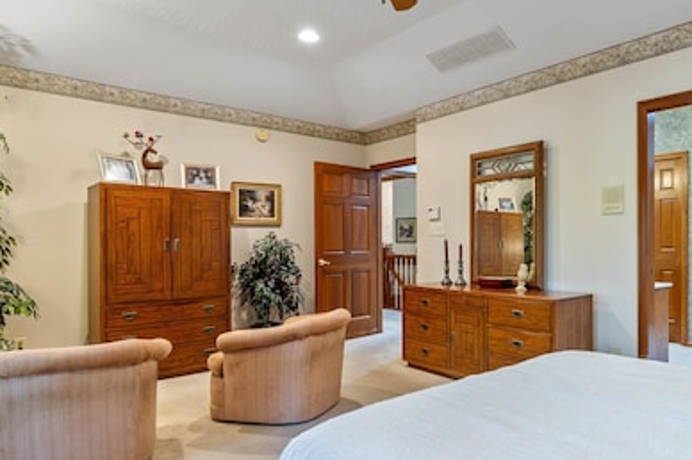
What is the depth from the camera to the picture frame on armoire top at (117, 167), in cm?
444.5
